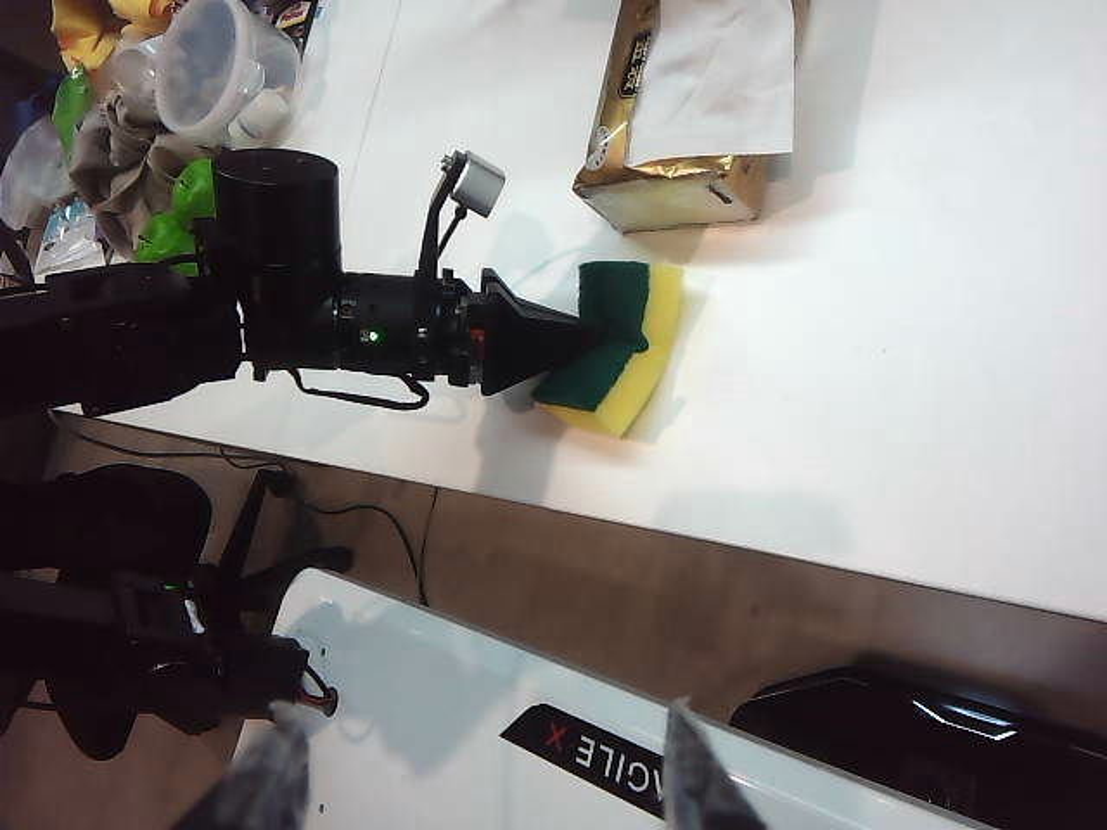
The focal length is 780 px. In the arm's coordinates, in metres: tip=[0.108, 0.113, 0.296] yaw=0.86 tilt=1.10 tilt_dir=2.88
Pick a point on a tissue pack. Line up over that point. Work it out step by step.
Tissue pack: at (678, 191)
Where the gripper would land: (1031, 740)
Offset right in the image ≈ -0.110 m
Offset up in the image ≈ 0.267 m
Image right, in the arm's axes = (cos(yaw), sin(yaw)) = (cos(0.86), sin(0.86)) = (0.652, 0.758)
Image up, in the arm's axes = (-sin(yaw), cos(yaw)) = (-0.758, 0.652)
Move = offset right × image right + offset up × image up = -0.110 × (0.652, 0.758) + 0.267 × (-0.758, 0.652) = (-0.274, 0.091) m
Goal = tip + move = (0.108, 0.113) + (-0.274, 0.091) = (-0.166, 0.204) m
Distance to move = √((-0.274)² + 0.091²) = 0.289 m
Lined up already (within 0.02 m)? 0.289 ≥ 0.02, so no
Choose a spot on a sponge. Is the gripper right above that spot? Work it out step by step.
Sponge: at (597, 393)
Where the gripper would land: (1031, 740)
Offset right in the image ≈ -0.181 m
Offset up in the image ≈ 0.177 m
Image right, in the arm's axes = (cos(yaw), sin(yaw)) = (cos(0.86), sin(0.86)) = (0.652, 0.758)
Image up, in the arm's axes = (-sin(yaw), cos(yaw)) = (-0.758, 0.652)
Move = offset right × image right + offset up × image up = -0.181 × (0.652, 0.758) + 0.177 × (-0.758, 0.652) = (-0.252, -0.022) m
Goal = tip + move = (0.108, 0.113) + (-0.252, -0.022) = (-0.144, 0.091) m
Distance to move = √((-0.252)² + (-0.022)²) = 0.253 m
Lined up (within 0.02 m)? 0.253 ≥ 0.02, so no
